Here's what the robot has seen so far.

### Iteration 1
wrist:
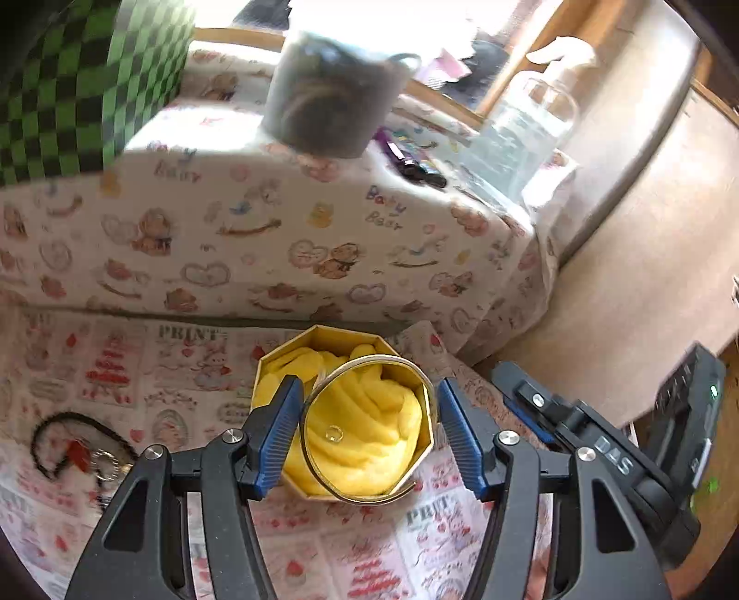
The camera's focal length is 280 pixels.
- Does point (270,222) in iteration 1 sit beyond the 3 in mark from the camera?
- yes
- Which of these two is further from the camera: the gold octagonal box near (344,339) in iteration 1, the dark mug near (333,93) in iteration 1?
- the gold octagonal box

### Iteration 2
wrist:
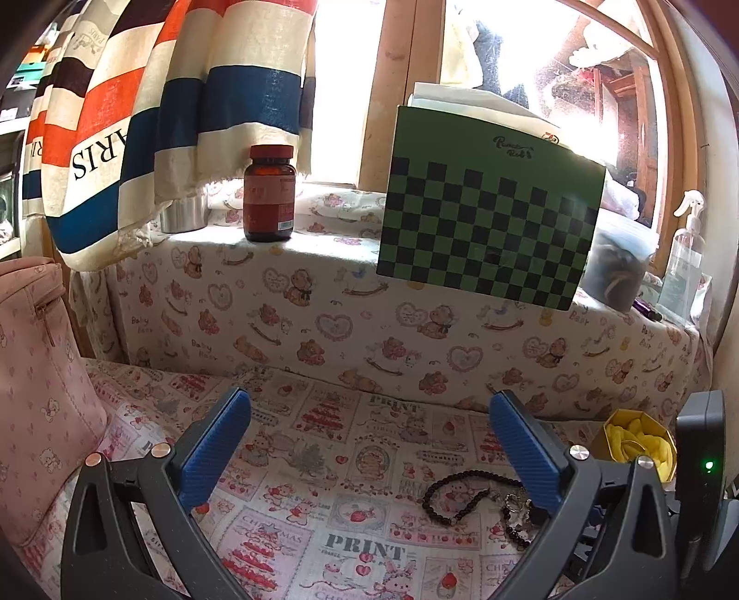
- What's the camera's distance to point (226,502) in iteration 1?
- 2 in
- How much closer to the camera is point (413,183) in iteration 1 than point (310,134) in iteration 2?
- 3 in
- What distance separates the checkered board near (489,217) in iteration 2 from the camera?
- 7 in
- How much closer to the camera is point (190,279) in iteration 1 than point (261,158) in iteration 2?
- 3 in
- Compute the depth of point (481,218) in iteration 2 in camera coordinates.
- 7 in
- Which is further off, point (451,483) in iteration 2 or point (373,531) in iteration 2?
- point (451,483) in iteration 2
